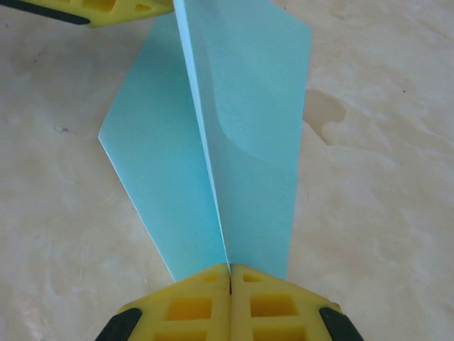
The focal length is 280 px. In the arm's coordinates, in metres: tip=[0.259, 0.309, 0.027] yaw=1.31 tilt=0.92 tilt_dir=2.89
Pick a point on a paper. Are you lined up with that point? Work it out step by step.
Paper: pixel (240, 97)
Going straight down, the gripper lands at: (229, 284)
Offset right in the picture: about 0.007 m
Offset up in the picture: about 0.091 m
Picture right, in the arm's axes = (cos(yaw), sin(yaw)) = (cos(1.31), sin(1.31)) = (0.258, 0.966)
Picture up, in the arm's axes = (-sin(yaw), cos(yaw)) = (-0.966, 0.258)
Move = offset right * picture right + offset up * picture up = 0.007 * (0.258, 0.966) + 0.091 * (-0.966, 0.258) = (-0.086, 0.030) m
Goal = tip + move = (0.259, 0.309) + (-0.086, 0.030) = (0.173, 0.339) m
Distance to move = sqrt((-0.086)^2 + 0.030^2) = 0.091 m
Lined up (within 0.02 m)? 0.091 >= 0.02, so no
